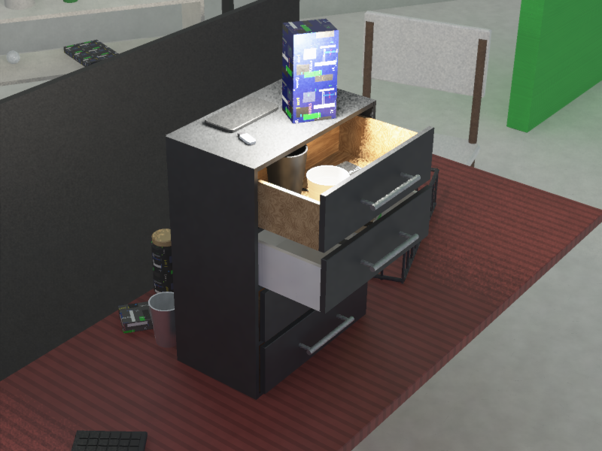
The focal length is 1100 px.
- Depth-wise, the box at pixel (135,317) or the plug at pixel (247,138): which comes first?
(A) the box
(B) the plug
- B
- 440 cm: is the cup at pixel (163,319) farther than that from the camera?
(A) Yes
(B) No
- B
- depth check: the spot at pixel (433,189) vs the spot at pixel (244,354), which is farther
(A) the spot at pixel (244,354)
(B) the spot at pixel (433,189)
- B
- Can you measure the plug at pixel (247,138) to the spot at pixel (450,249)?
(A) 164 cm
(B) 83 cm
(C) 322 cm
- B
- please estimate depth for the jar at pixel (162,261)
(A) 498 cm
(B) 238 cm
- B
